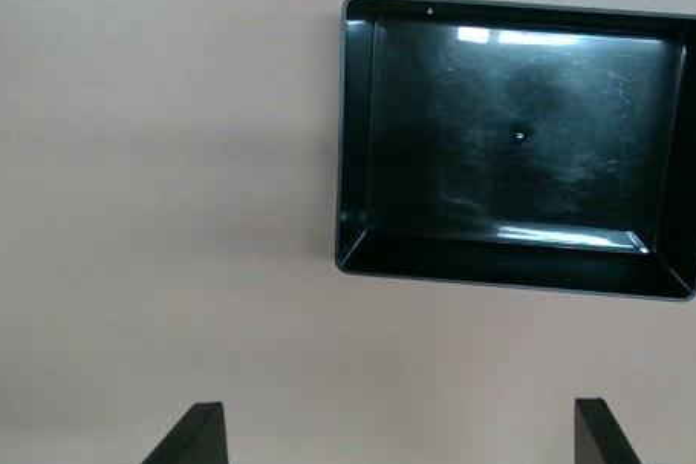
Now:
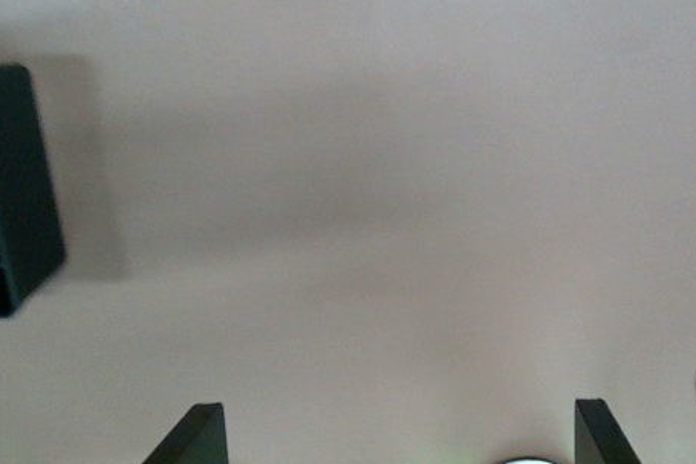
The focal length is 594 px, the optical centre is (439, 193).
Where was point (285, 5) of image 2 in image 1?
[307, 14]
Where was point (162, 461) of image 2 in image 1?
on the gripper
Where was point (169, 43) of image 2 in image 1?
[187, 28]
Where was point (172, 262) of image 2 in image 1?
[139, 244]
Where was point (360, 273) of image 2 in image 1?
[323, 296]
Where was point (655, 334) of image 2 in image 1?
hidden
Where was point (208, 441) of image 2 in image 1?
on the gripper
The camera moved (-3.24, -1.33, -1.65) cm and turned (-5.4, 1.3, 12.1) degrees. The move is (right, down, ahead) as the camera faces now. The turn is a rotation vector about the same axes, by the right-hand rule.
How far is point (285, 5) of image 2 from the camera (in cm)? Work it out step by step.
In image 1: (307, 14)
Lens distortion: small
With the camera's turn undone = (307, 14) rotated by (5.4, -1.3, -12.1) degrees = (246, -15)
Parallax in x = 246 − 285 = -39 px
Pixels from centre = 246 − 439 = -193 px
Depth = (focal length × move right − pixels from centre × move ahead) ÷ parallax = (594 × (-3.24) − (-193) × (-1.65)) ÷ (-39) = (-1924.56 − 318.45) ÷ (-39) = -2243.01 ÷ (-39) = 57.5 cm
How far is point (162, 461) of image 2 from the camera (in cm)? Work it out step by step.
In image 1: it moves with the camera, so can't triangulate
Depth by eye ≈ 11.9 cm
